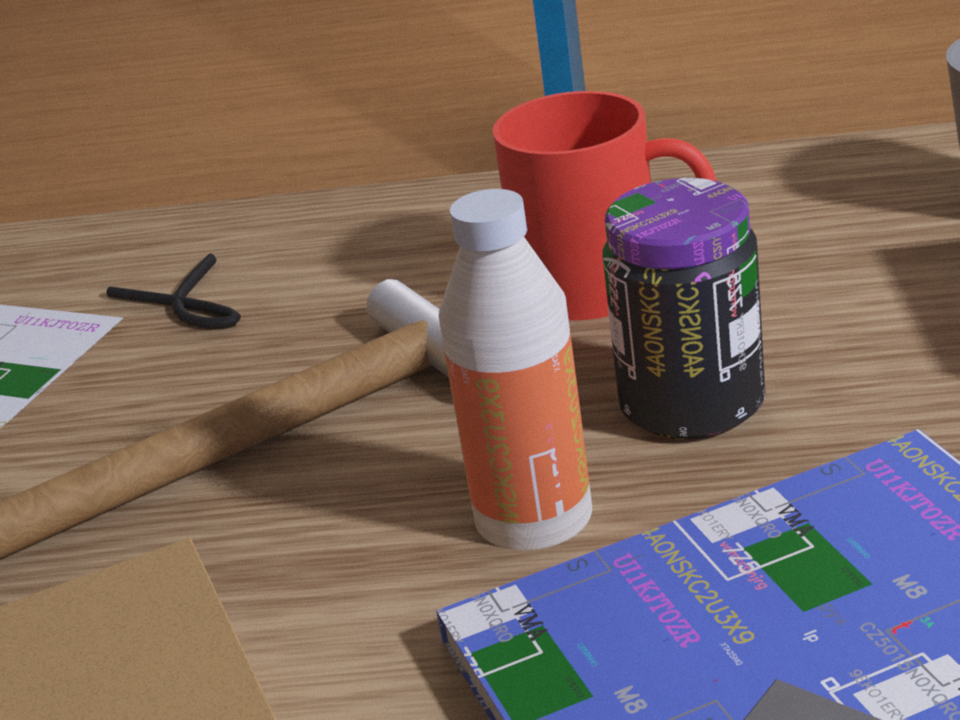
Which is the closer of the two, the bottle at (513, 380) or the mug at (579, 180)? Use a full sentence.
When the bottle at (513, 380) and the mug at (579, 180) are compared by distance to the camera, the closer is the bottle.

How far is the hammer at (234, 422) away from the mug at (579, 180) (cm)? Use a full sentence.
Between the hammer at (234, 422) and the mug at (579, 180), the distance is 21.7 centimetres.

40 centimetres: is the hammer at (234, 422) farther than that from the camera?
yep

What distance is there between the bottle at (513, 380) and the spot at (150, 274) (cm)? Use a full sentence.
The actual distance between the bottle at (513, 380) and the spot at (150, 274) is close to 40.5 centimetres.

How far apart are the spot at (573, 379) and the spot at (864, 483) in real space, point to point (cm)? Use a full sentence.
The distance separating the spot at (573, 379) and the spot at (864, 483) is roughly 13.3 centimetres.

Depth to the spot at (864, 483), please. [cm] Use a full sentence.
The distance between the lens and the spot at (864, 483) is 68.4 centimetres.

Range to the spot at (879, 249) (cm)? Use a full sentence.
Along the camera's viewing axis, the spot at (879, 249) is 89.2 centimetres out.

